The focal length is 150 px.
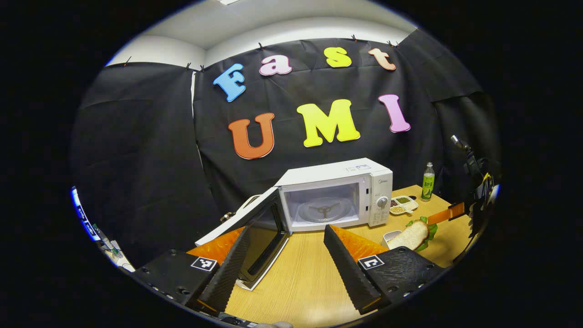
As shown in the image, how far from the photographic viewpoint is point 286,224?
0.537 metres

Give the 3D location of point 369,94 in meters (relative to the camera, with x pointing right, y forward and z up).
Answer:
(0.543, 0.767, 0.551)

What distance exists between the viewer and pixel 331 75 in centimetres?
78.1

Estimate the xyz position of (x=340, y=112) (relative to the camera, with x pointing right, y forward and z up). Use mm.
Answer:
(320, 827, 387)

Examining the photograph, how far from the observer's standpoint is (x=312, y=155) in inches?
35.04

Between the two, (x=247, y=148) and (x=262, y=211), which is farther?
(x=247, y=148)

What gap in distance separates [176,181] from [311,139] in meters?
0.920

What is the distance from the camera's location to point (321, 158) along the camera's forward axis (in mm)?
888

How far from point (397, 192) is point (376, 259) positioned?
0.854 m

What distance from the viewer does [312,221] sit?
572 millimetres

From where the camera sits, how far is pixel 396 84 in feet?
2.176

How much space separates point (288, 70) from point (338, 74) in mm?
347

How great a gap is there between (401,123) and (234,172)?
1.210 m

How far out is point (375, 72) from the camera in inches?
27.99

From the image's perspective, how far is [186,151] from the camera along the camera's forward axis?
814 millimetres

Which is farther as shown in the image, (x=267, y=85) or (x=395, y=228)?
(x=267, y=85)

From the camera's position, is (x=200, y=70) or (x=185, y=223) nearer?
(x=185, y=223)

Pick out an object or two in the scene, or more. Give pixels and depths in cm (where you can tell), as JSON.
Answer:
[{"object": "glass turntable", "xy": [324, 210]}, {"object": "sandwich", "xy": [412, 235]}, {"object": "white microwave", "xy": [335, 192], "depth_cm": 66.6}]
